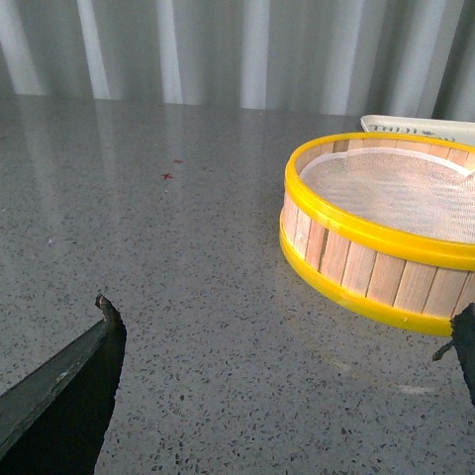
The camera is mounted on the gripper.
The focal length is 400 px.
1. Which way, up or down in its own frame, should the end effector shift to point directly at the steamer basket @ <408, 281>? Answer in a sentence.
To aim directly at the steamer basket @ <408, 281>, the end effector must shift, in its own frame, down.
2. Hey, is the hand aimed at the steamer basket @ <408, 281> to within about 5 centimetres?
no
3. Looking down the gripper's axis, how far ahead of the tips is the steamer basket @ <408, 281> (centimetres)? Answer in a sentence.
For the fingertips to be even with the steamer basket @ <408, 281>, the arm must advance 11.8 centimetres.
